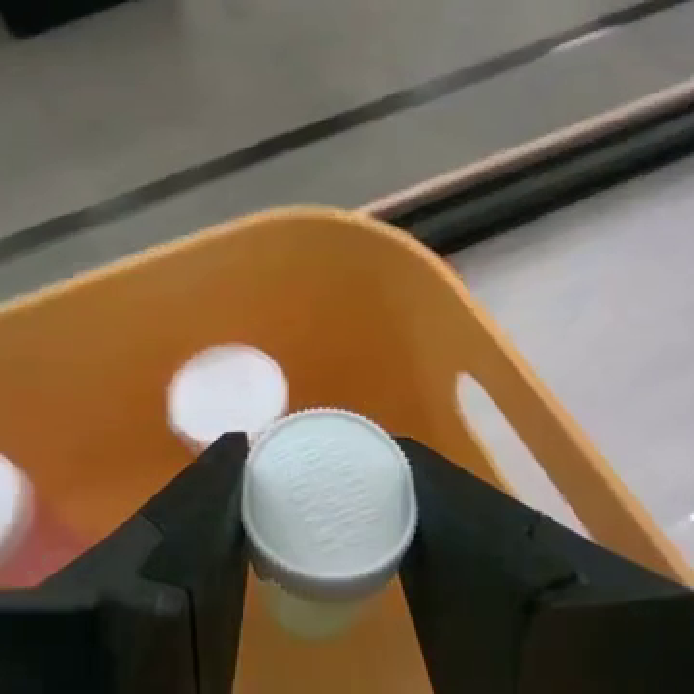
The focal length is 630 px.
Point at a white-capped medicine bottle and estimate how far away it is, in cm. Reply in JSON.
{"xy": [330, 506], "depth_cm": 8.6}
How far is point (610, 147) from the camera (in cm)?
24.8
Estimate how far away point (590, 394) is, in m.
0.199
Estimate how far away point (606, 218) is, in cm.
24.2
